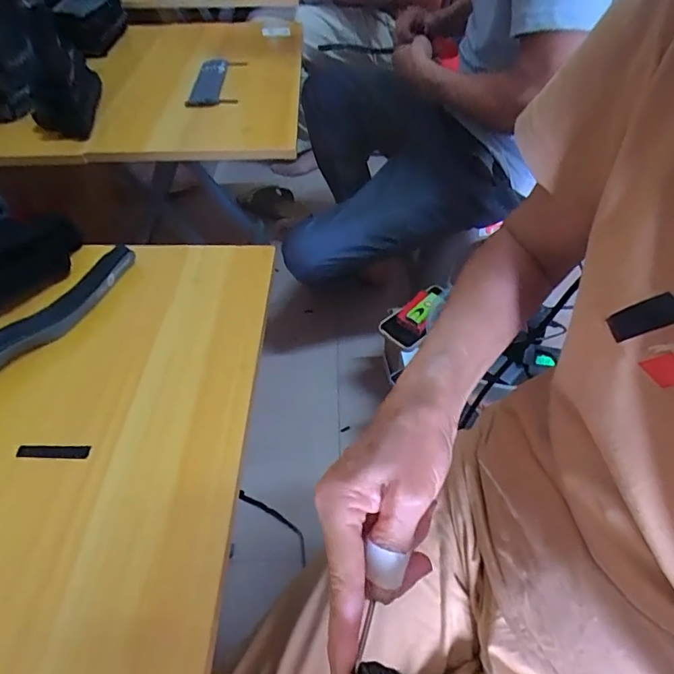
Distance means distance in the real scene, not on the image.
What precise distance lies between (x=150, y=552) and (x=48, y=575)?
0.207 feet

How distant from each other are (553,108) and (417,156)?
1.753 feet

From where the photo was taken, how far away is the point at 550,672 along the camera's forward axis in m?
0.294

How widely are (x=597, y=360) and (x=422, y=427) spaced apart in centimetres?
10.5

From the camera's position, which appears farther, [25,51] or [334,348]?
[334,348]

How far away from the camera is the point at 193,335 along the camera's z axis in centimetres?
42.8

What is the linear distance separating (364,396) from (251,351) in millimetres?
555

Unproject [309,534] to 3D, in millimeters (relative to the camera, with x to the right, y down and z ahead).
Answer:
(-49, 348, 812)

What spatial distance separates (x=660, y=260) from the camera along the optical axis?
212 mm

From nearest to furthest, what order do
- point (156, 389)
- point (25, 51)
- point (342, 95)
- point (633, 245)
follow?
point (633, 245) < point (156, 389) < point (25, 51) < point (342, 95)

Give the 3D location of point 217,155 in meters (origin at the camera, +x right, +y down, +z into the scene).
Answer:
(-0.167, -0.253, 0.642)

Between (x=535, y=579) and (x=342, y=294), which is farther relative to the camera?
(x=342, y=294)

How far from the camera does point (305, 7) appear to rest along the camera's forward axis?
1095mm

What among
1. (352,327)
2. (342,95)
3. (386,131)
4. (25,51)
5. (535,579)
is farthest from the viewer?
(352,327)

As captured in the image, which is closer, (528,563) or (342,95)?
(528,563)

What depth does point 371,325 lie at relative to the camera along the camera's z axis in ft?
3.854

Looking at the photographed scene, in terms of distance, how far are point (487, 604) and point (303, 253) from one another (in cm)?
57.2

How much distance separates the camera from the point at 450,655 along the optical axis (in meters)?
0.383

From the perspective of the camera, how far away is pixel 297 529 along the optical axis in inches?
31.31

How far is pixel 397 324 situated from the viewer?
82.3cm

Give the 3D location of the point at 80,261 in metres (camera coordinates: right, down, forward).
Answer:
(-0.267, -0.079, 0.481)

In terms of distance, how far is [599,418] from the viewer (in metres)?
0.253

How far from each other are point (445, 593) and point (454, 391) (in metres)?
0.215
